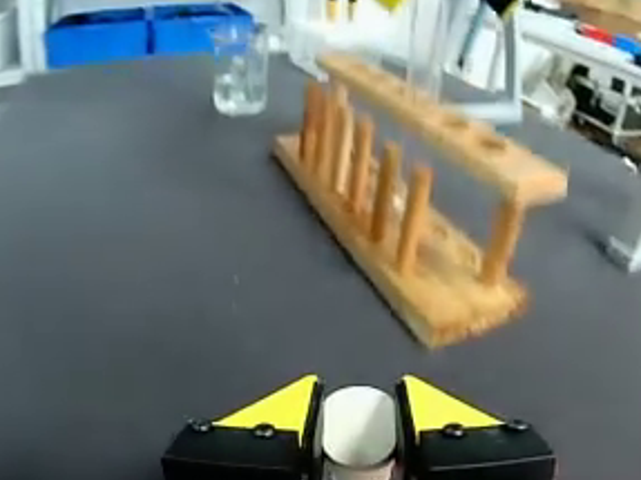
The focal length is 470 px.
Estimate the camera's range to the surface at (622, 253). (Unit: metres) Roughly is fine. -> 0.3
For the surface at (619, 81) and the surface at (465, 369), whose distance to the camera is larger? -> surface at (619, 81)
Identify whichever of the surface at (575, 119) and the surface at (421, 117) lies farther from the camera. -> surface at (575, 119)
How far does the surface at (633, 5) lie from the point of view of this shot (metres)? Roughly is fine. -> 2.7
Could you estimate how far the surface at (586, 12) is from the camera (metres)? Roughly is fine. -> 2.7
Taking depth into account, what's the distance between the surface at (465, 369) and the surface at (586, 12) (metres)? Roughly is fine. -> 3.6
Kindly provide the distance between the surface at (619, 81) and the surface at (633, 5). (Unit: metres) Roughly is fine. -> 0.7
